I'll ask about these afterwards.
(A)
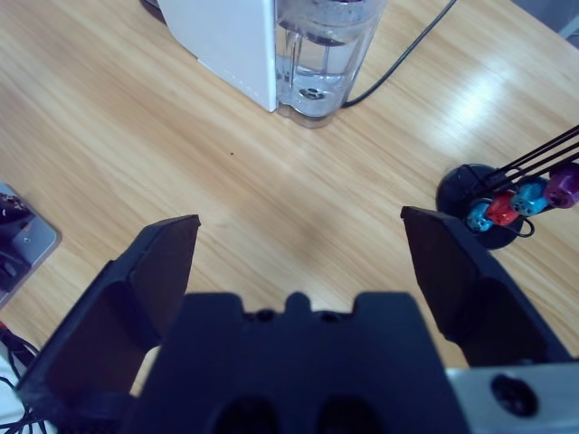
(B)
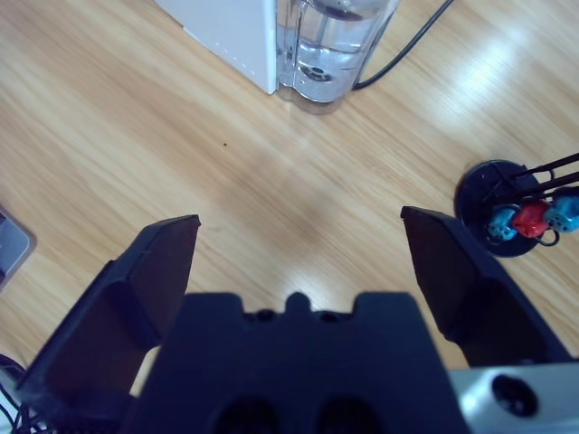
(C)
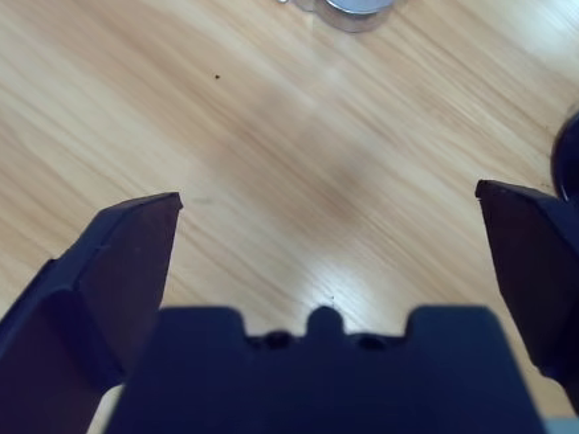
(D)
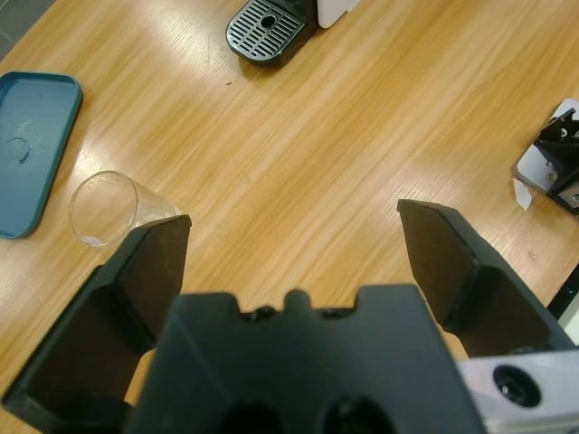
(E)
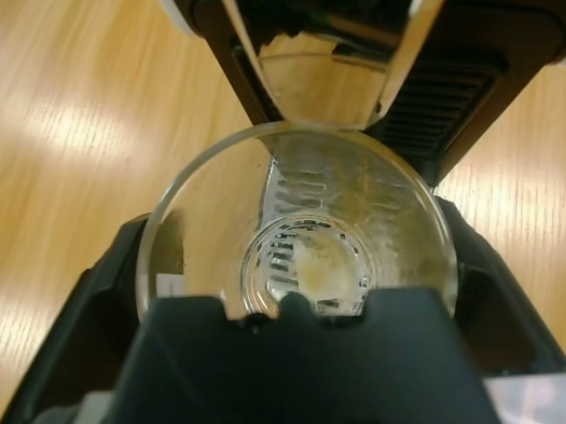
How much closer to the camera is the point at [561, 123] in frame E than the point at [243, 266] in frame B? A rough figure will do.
0.10 metres
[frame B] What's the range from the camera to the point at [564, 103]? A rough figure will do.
0.33 metres
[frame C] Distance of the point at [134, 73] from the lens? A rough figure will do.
0.30 metres
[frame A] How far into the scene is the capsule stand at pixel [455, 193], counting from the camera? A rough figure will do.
0.33 metres
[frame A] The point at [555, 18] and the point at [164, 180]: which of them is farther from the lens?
the point at [555, 18]
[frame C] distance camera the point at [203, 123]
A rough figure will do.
0.29 metres
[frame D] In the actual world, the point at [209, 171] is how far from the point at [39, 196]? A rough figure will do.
0.24 metres
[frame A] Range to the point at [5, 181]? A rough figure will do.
0.31 metres
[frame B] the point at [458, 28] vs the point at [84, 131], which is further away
the point at [458, 28]
